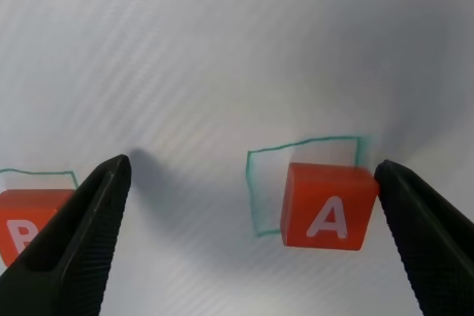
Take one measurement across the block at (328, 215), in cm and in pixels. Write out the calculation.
Actual size ≈ 3.1 cm
Opposite edges: (326, 247), (332, 165)
Apparent size = √((332 − 326)² + (247 − 165)²) = 82 px
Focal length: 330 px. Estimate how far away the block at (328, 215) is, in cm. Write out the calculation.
Distance = focal length × actual size ÷ apparent size = 330 × 3.1 ÷ 82 = 12.5 cm
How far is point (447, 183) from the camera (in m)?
0.131
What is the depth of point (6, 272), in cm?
7.5
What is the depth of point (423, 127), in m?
0.121
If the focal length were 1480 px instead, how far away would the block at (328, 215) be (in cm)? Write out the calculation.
Distance = focal length × actual size ÷ apparent size = 1480 × 3.1 ÷ 82 = 56.0 cm
